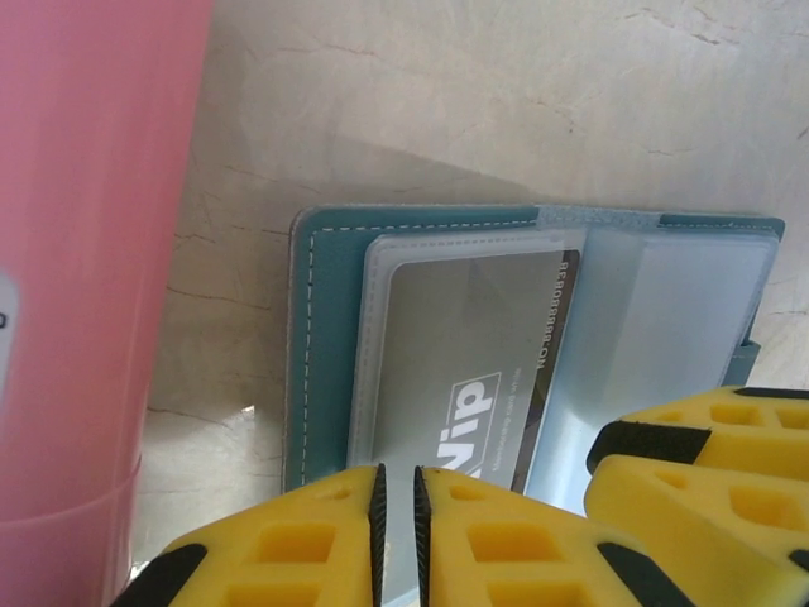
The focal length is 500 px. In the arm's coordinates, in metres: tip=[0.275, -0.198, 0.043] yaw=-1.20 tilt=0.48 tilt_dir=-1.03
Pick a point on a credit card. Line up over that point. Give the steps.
Credit card: pixel (468, 343)
Where the gripper would land: (380, 464)
Gap right in the picture ≈ 0.021 m
Gap up in the picture ≈ 0.022 m
Picture right, in the arm's axes = (cos(yaw), sin(yaw)) = (cos(-1.20), sin(-1.20)) = (0.362, -0.932)
Picture up, in the arm's axes = (-sin(yaw), cos(yaw)) = (0.932, 0.362)
Move = gap right × picture right + gap up × picture up = 0.021 × (0.362, -0.932) + 0.022 × (0.932, 0.362) = (0.028, -0.012) m
Target = tip + move = (0.275, -0.198) + (0.028, -0.012) = (0.303, -0.210) m
Distance to move = √(0.028² + (-0.012)²) = 0.030 m
Lined up before moving (within 0.02 m)? 0.030 ≥ 0.02, so no
